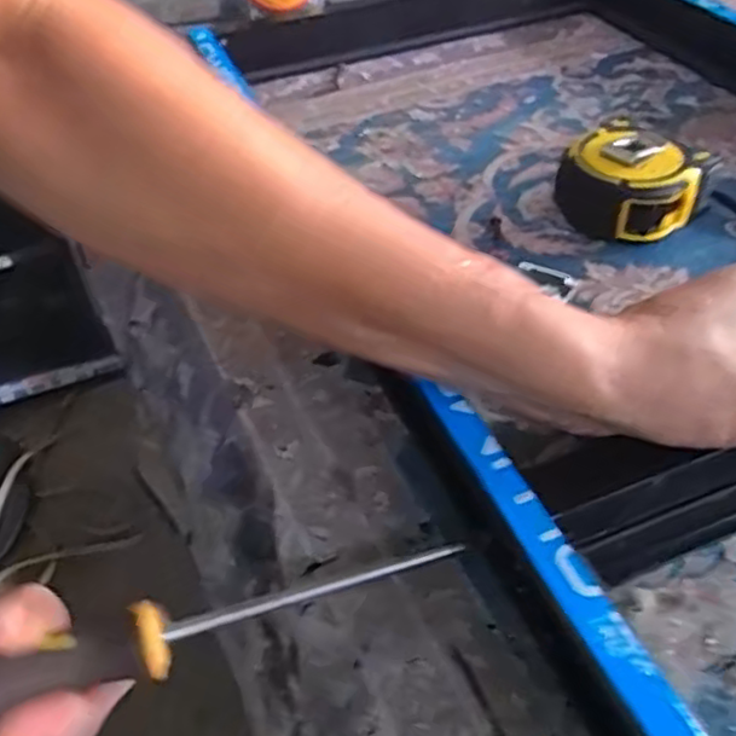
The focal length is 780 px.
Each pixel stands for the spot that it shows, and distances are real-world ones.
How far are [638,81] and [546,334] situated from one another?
404 mm

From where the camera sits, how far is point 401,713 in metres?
0.267

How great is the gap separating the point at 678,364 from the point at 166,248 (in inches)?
7.30

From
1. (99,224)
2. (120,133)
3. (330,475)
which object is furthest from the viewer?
(330,475)

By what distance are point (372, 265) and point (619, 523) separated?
0.147m

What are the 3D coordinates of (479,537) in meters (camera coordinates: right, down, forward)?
(0.044, 0.067, 0.311)

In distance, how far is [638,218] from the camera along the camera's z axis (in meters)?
0.433

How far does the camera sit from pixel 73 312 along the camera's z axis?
1525mm

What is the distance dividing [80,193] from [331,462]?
15.3 cm

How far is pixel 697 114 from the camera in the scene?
553 mm

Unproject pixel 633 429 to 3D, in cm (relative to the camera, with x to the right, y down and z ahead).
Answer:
(9.7, 2.2, 28.7)

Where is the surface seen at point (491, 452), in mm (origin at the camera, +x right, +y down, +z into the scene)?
(47, 32, 299)

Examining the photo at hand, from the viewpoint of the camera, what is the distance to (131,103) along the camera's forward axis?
0.243 meters

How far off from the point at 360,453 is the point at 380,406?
2.9cm

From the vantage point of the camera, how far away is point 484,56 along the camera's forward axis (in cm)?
63.3

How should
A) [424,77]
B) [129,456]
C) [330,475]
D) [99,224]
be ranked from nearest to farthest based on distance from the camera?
1. [99,224]
2. [330,475]
3. [424,77]
4. [129,456]

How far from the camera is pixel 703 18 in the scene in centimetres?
59.6

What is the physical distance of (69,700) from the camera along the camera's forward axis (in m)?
0.255

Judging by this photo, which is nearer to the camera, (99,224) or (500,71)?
(99,224)

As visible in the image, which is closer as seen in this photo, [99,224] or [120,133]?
[120,133]

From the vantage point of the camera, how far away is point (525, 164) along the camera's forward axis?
519 millimetres

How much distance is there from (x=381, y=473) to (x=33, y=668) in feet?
0.499

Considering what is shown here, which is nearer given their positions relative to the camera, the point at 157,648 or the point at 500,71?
the point at 157,648
